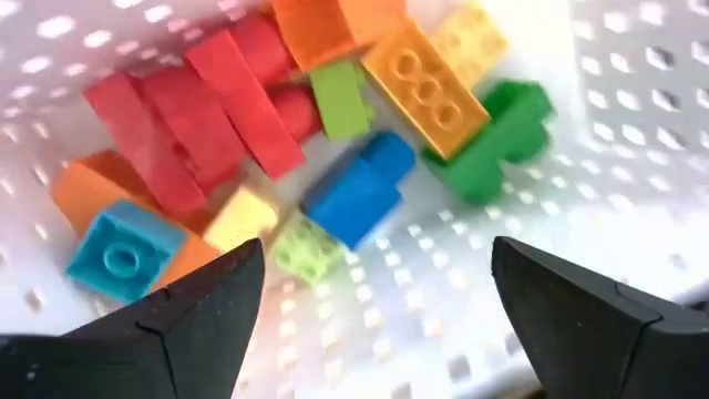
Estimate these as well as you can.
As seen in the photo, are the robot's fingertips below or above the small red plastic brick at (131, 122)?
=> Below.
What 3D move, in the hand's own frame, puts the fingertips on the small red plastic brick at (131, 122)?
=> 10.5 cm to the left, then 3.3 cm up, then 5.7 cm forward.
